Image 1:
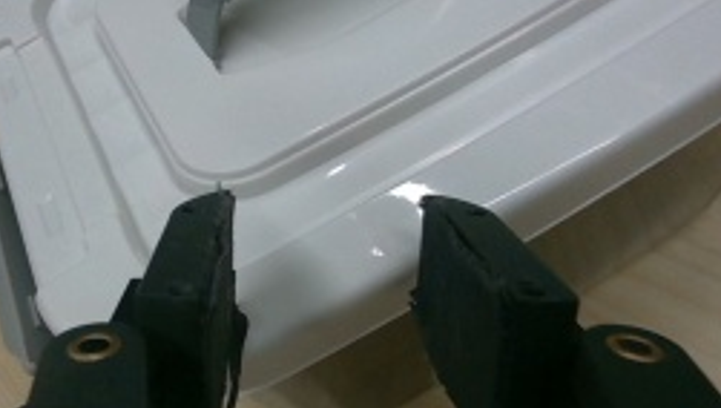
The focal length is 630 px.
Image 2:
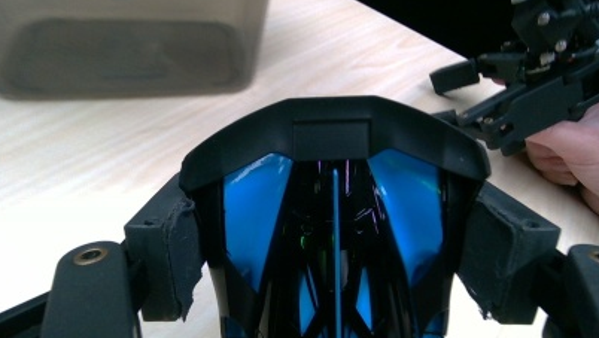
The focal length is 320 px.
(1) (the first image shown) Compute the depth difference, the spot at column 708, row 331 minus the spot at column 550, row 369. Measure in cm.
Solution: 15.5 centimeters
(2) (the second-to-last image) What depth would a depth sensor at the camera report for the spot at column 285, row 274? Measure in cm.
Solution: 12.6 centimeters
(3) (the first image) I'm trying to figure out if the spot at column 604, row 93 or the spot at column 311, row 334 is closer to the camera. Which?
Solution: The spot at column 311, row 334
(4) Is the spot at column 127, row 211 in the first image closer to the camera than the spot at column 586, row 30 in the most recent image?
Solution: Yep
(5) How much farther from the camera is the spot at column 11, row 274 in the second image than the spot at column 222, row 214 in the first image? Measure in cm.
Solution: 6.6 centimeters
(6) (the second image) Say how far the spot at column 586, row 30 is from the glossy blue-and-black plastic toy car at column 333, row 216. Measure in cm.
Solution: 22.9 centimeters
